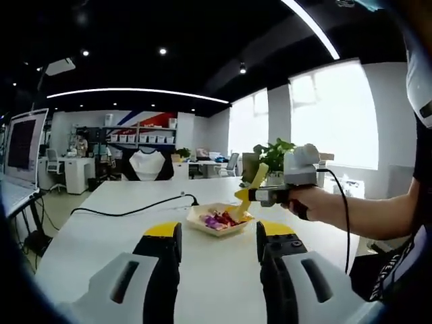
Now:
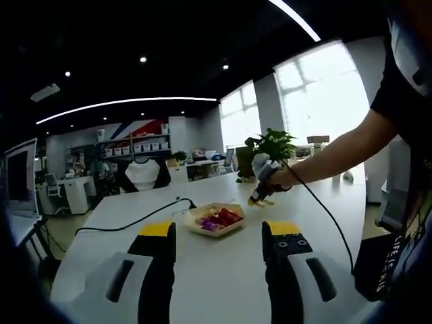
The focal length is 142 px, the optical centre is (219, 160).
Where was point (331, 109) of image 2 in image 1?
[339, 127]
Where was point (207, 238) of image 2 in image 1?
[209, 236]
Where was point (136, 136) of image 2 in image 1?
[143, 126]
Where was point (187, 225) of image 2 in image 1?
[190, 220]
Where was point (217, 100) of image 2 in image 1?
[229, 102]
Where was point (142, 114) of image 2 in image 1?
[153, 105]
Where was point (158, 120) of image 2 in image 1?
[167, 114]
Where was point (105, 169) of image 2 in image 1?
[107, 153]
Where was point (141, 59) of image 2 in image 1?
[160, 51]
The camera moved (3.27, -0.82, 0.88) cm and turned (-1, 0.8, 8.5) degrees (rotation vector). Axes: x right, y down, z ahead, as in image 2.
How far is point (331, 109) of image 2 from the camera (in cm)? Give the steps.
Match in image 1: (339, 127)
Lens distortion: too large to triangulate
Depth ≈ 162.2 cm
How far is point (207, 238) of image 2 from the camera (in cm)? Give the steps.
Match in image 1: (209, 236)
Lens distortion: too large to triangulate
Depth ≈ 35.6 cm
